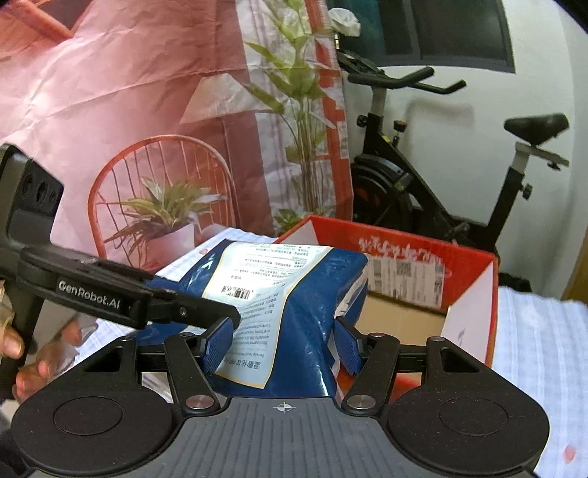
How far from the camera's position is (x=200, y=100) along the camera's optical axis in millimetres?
601

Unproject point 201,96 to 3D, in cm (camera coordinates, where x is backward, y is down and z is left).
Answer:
(-59.9, -41.5, 20.7)

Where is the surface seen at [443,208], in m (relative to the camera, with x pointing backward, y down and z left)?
(-0.893, -0.186, -0.607)

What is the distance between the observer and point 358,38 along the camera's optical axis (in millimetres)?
1118

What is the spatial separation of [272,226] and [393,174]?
52.3cm

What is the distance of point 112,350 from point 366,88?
132.0 cm

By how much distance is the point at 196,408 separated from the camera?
0.05m

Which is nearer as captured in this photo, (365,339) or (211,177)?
(365,339)

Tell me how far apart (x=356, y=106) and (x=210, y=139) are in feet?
2.58

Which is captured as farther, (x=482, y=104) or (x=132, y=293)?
(x=482, y=104)

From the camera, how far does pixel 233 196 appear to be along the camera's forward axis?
0.78m

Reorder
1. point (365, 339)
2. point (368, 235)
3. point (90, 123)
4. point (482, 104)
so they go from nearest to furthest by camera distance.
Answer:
point (365, 339)
point (368, 235)
point (90, 123)
point (482, 104)

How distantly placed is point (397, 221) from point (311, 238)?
2.480ft

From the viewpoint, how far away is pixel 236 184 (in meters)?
0.77

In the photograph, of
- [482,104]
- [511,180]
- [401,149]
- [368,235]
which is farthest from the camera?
[401,149]

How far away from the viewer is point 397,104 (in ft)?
3.54

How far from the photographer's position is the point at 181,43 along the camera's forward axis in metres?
0.50

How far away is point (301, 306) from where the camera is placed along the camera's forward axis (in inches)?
5.42

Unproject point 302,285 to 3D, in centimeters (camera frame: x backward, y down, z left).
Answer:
(-14.8, 1.5, -1.1)

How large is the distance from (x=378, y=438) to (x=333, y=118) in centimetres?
101.7

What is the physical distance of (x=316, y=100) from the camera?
2.695 feet

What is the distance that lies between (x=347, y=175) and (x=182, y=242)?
675mm
